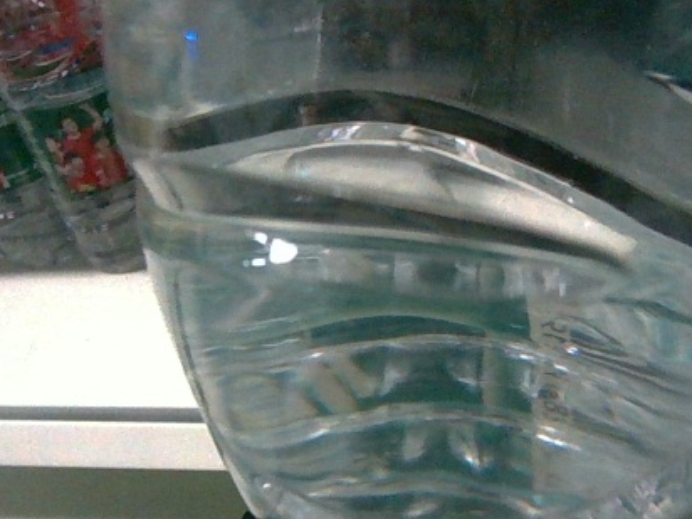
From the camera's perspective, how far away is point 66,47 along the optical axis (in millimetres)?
348

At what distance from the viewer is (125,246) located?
414mm

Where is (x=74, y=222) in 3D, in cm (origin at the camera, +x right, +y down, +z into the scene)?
(-16.0, -2.2, 40.9)

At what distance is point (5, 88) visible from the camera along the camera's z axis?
35.9cm

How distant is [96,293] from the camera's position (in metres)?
0.423

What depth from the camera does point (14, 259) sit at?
45.0cm

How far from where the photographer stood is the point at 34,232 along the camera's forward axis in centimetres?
43.2

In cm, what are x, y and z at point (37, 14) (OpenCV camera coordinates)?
(-15.0, -12.0, 33.9)

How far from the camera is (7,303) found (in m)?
0.429

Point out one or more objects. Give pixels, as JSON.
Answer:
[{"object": "water", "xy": [496, 361]}]

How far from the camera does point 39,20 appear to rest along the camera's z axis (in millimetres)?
340
